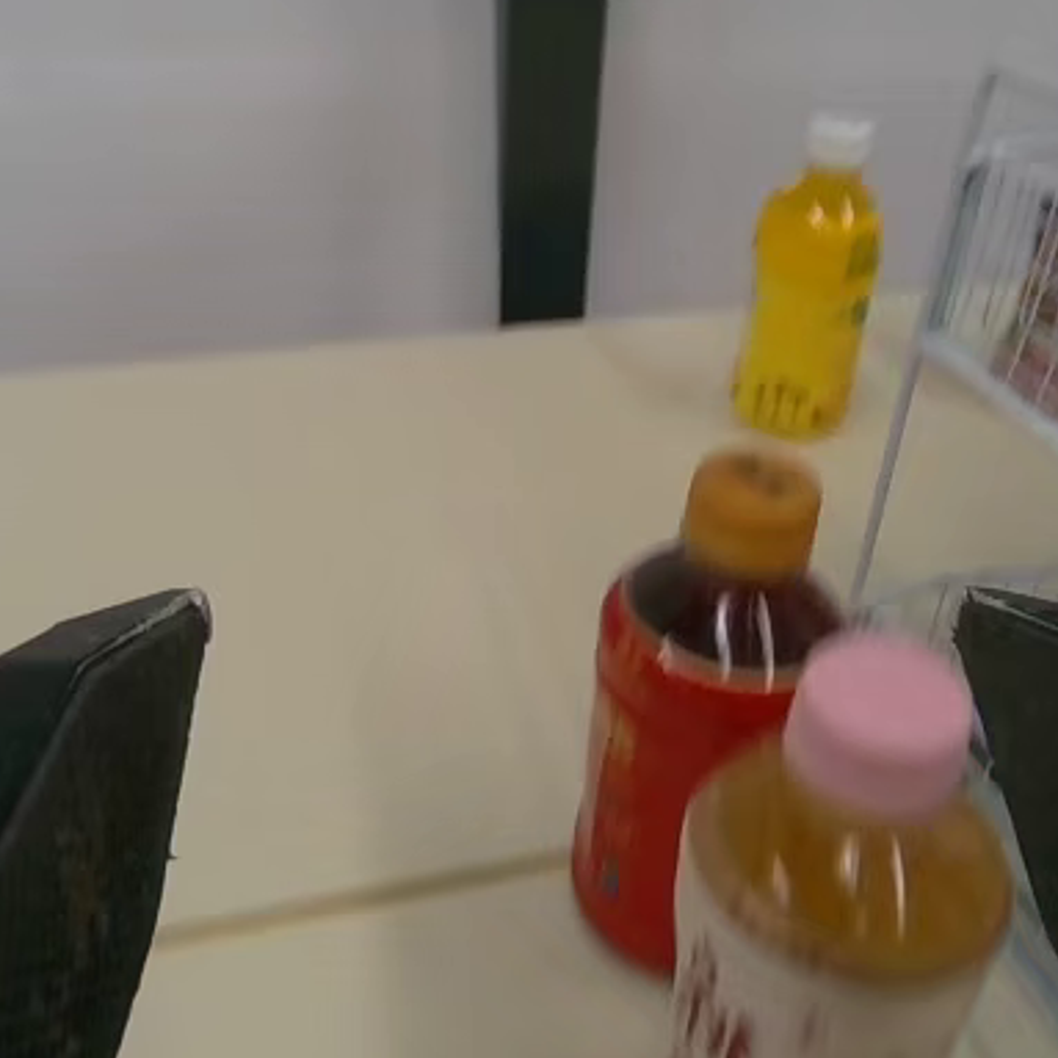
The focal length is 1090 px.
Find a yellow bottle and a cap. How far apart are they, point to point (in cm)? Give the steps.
Yellow bottle: at (813, 247), depth ≈ 51.1 cm
Cap: at (877, 738), depth ≈ 17.8 cm
Offset across the image ≈ 18.8 cm
Depth offset = 51.1 - 17.8 = 33.3 cm
Distance = √(offset across the image² + depth offset²) = √(18.8² + 33.3²) = 38.2 cm
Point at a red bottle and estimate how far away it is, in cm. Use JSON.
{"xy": [716, 614], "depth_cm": 25.0}
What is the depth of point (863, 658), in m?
0.193
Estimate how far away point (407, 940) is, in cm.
31.6
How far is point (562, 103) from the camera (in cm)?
73.4
